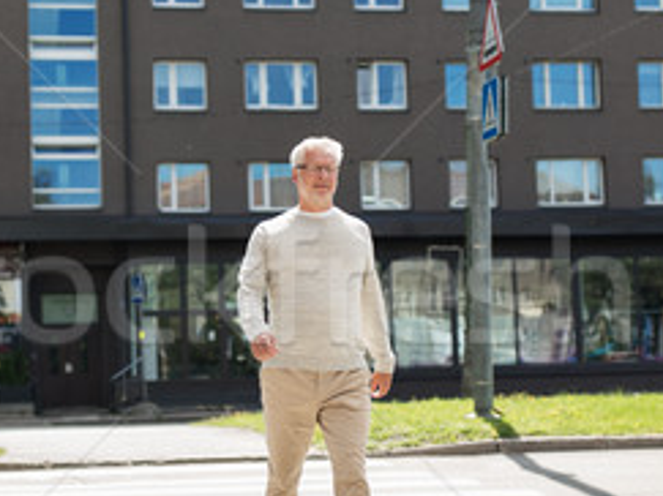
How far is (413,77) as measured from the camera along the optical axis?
32005 millimetres

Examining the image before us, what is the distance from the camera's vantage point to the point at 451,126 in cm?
3198

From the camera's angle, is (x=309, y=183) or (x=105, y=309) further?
(x=105, y=309)

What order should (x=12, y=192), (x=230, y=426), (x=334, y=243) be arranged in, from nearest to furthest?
(x=334, y=243) < (x=230, y=426) < (x=12, y=192)

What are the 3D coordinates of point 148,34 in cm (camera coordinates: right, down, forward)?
(-471, -549, 3076)

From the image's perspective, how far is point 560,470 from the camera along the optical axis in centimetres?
1113

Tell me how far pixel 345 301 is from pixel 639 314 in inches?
1073

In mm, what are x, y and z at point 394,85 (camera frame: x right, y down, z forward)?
(1624, -4261, 31947)

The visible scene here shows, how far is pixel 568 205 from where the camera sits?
32.3 metres

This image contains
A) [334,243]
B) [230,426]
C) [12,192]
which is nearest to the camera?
[334,243]

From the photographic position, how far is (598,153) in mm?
32630

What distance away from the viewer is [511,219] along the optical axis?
31.0 metres

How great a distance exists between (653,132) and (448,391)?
9.21 m

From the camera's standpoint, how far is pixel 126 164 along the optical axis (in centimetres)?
3031

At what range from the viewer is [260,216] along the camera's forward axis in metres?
30.4

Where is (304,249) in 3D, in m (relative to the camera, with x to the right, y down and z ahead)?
(-0.12, 0.01, 5.25)

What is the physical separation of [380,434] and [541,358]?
59.5 feet

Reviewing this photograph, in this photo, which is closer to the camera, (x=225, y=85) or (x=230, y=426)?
(x=230, y=426)

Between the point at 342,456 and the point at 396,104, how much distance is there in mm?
27199

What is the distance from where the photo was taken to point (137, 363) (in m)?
29.4

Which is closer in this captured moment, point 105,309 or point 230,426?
point 230,426

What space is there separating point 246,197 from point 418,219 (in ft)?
14.5

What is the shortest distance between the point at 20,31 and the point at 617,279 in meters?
16.5
